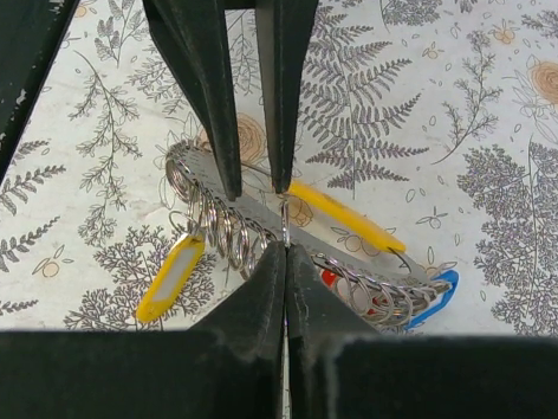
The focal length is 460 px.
Determine whether the yellow tag seen at (183, 257) is within 40 mm of the end-effector fingertips. nope
